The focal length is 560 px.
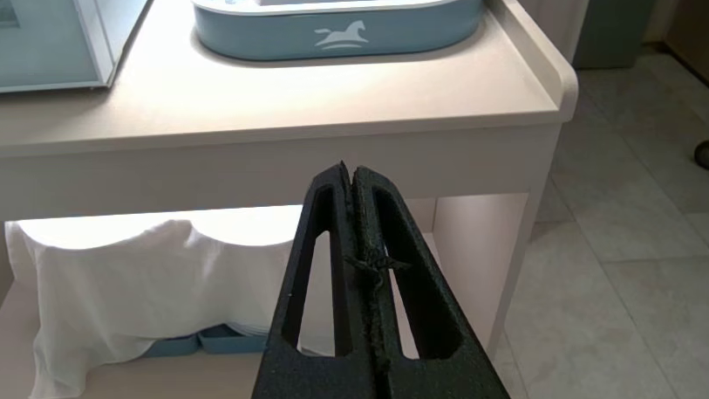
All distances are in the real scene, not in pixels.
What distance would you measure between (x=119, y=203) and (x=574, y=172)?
61.56 inches

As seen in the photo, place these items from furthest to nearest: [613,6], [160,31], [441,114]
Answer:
[613,6] → [160,31] → [441,114]

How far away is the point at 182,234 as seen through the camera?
2.528 feet

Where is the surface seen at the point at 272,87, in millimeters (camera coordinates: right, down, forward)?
(-85, -112, 568)

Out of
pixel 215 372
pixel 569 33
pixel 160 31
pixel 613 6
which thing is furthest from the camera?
pixel 613 6

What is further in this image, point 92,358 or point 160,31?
point 92,358

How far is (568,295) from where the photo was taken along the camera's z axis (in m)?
1.50

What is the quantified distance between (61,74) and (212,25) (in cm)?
16.5

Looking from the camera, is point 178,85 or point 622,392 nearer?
point 178,85

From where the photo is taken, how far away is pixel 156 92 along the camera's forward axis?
56.3 centimetres

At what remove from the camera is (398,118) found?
0.52 m

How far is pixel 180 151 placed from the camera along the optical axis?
521 millimetres

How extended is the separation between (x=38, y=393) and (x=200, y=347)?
0.852ft

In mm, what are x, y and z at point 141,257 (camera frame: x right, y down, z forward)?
(-302, 82, 771)

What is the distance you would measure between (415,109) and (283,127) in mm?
124

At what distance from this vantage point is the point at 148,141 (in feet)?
1.67

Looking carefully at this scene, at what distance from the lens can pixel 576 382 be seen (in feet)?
4.37

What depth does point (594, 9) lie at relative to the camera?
223.3 centimetres

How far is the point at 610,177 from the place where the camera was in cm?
181.8

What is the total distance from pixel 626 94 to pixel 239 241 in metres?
1.83

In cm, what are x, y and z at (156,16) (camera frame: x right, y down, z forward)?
(-25.4, -23.2, 70.3)

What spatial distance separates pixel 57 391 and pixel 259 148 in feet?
1.97

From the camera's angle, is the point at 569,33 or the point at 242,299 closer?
the point at 242,299
